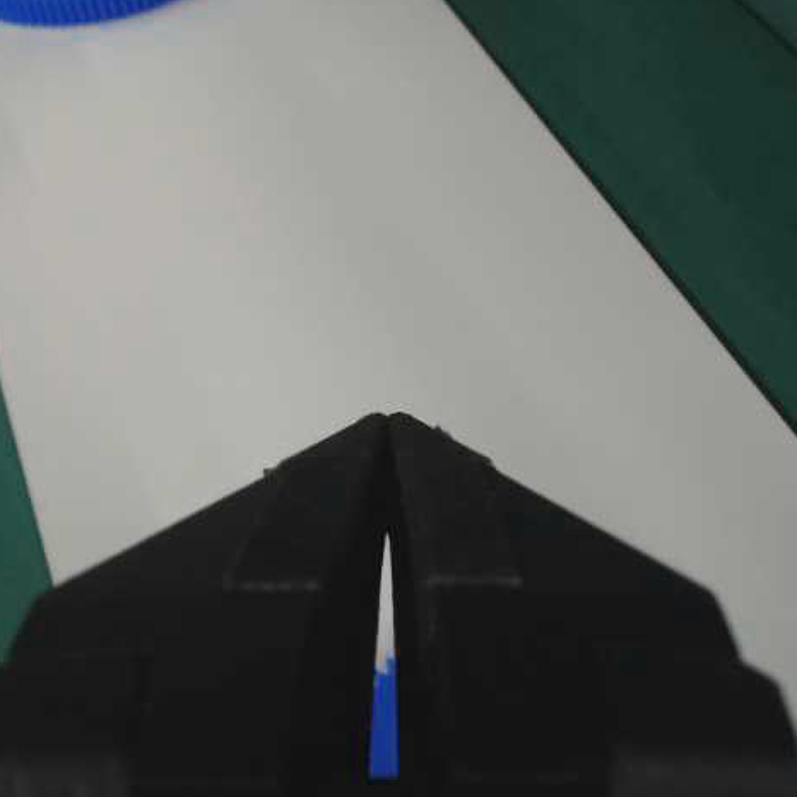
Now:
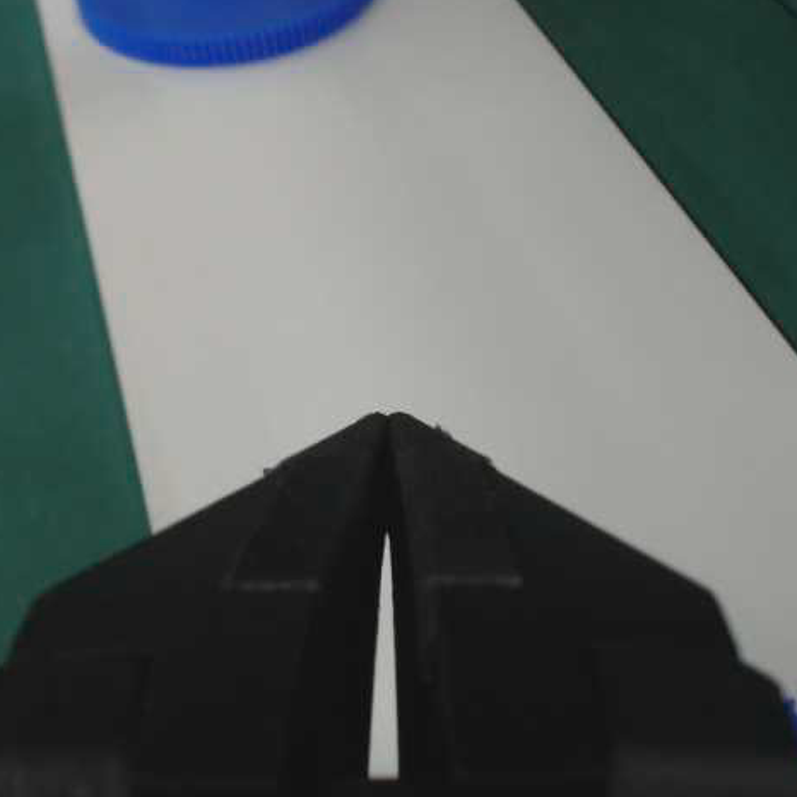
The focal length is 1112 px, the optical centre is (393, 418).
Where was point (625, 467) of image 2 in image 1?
[519, 432]
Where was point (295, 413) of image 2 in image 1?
[182, 394]
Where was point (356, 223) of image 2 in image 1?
[238, 188]
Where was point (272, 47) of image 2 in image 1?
[142, 2]
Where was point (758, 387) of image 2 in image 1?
[650, 341]
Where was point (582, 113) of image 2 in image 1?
[466, 61]
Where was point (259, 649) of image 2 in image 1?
on the gripper
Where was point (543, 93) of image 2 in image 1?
[425, 40]
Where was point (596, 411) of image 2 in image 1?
[489, 375]
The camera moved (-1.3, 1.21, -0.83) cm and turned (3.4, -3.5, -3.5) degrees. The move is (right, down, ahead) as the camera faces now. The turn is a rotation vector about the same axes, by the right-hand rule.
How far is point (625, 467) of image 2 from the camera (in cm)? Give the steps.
In image 1: (519, 432)
Lens distortion: small
With the camera's turn undone = (519, 432) rotated by (-3.4, 3.5, 3.5) degrees = (586, 508)
Shift in y = 508 − 467 = 41 px
Pixels from centre = 508 − 418 = 90 px
Depth = (focal length × move down − pixels from centre × move ahead) ÷ shift = (1112 × 1.21 − 90 × (-0.83)) ÷ 41 = (1345.52 − (-74.7)) ÷ 41 = 1420.22 ÷ 41 = 34.6 cm
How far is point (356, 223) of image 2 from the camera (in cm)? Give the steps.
In image 1: (238, 188)
Lens distortion: small
With the camera's turn undone = (238, 188) rotated by (-3.4, 3.5, 3.5) degrees = (320, 250)
Shift in x = 320 − 356 = -36 px
Pixels from centre = 320 − 393 = -73 px
Depth = (focal length × move right − pixels from centre × move ahead) ÷ shift = (1112 × (-1.3) − (-73) × (-0.83)) ÷ (-36) = (-1445.6 − 60.59) ÷ (-36) = -1506.19 ÷ (-36) = 41.8 cm
